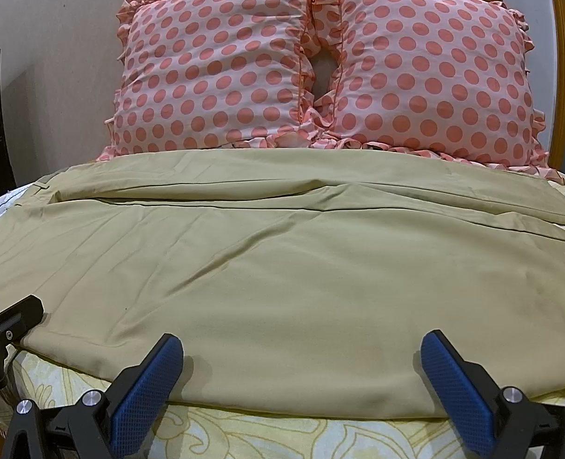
<question>How far does the camera sit from the point at 352,103? Reply in plain English.</question>
<answer>It's 44.7 centimeters away.</answer>
<question>ok so the point at 461,61 and the point at 452,256, which one is further away from the camera in this shot
Reply in plain English.</question>
<answer>I think the point at 461,61.</answer>
<question>Please tell me the depth of the point at 361,71 as seen from the camera. Reply in plain English.</question>
<answer>It's roughly 42.4 centimeters from the lens.</answer>
<question>Which has the larger depth value, the point at 301,56 or the point at 197,424? Reply in plain English.</question>
<answer>That would be the point at 301,56.</answer>
<question>Please tell me the depth of the point at 381,25 as seen from the camera. Reply in plain English.</question>
<answer>37.8 centimeters.</answer>
<question>Can you estimate how far the point at 352,103 is from the point at 461,61? Reply in plain English.</question>
<answer>Close to 22.1 centimeters.</answer>
<question>Calculate the distance from the point at 361,71 to the point at 301,56. Reply in plain English.</question>
<answer>Close to 12.1 centimeters.</answer>
